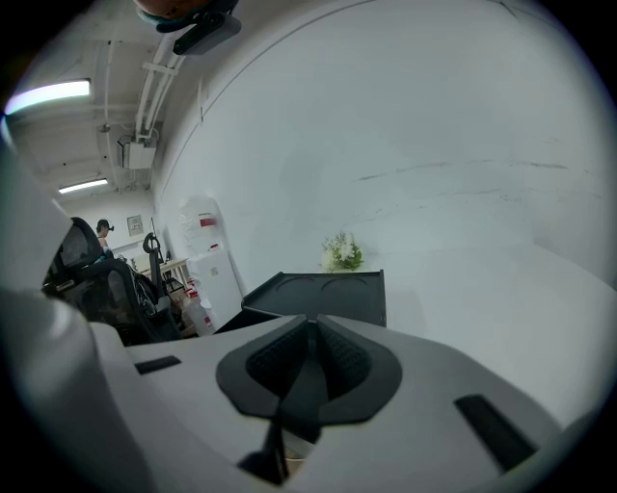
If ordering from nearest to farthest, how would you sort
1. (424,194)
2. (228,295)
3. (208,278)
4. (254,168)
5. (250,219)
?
1. (424,194)
2. (254,168)
3. (250,219)
4. (208,278)
5. (228,295)

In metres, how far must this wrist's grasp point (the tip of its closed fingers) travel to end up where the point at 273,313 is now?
0.125

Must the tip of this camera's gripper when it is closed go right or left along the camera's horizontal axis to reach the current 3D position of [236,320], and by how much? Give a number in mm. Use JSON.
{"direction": "left", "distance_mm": 121}

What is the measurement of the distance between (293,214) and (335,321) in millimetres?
642

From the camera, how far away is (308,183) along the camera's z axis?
610 mm

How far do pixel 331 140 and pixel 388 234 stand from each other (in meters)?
0.436

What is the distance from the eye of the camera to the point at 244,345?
0.061 metres

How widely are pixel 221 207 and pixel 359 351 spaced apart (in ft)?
4.125

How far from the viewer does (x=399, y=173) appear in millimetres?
428

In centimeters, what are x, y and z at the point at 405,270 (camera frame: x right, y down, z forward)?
(35.7, 9.4, 49.6)

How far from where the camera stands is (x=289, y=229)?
2.390ft

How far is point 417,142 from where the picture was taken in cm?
36.5

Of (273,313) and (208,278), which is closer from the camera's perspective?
(273,313)

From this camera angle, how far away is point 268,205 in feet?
2.497

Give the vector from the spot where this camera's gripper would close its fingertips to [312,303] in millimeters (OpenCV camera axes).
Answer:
(9, 37, 108)

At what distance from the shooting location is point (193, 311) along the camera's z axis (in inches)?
45.52

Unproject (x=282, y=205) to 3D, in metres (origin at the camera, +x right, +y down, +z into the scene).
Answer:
(-0.144, -0.202, 0.712)

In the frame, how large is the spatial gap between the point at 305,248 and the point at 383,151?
529mm

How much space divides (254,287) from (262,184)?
29.33 inches

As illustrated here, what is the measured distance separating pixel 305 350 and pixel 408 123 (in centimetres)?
65.8

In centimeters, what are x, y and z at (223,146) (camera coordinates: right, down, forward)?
(-65.0, -72.8, 85.3)

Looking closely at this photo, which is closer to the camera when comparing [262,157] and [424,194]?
[424,194]

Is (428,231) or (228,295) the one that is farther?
(228,295)

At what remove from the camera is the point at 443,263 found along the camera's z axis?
41.6 centimetres

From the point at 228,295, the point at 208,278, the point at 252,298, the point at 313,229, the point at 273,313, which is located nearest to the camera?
the point at 273,313

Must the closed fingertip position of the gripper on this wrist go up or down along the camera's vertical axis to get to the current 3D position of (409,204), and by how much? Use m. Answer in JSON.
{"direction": "up", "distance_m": 0.195}

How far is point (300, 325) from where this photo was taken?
0.090 metres
